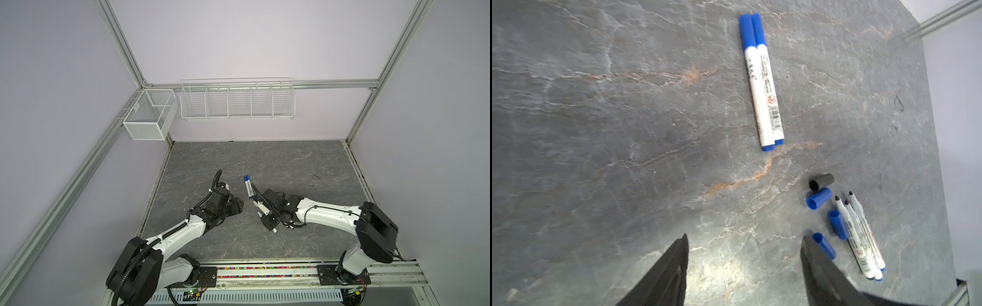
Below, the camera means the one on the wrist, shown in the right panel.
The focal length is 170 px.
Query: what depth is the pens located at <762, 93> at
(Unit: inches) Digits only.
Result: 7.0
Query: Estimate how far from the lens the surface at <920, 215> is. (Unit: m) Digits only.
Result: 0.369
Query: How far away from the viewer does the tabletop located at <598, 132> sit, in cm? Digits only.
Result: 12.1
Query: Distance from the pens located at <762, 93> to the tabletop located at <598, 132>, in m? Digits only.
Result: 0.140
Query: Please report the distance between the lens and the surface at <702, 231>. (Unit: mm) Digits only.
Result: 147
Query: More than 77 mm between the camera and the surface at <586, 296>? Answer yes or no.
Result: yes
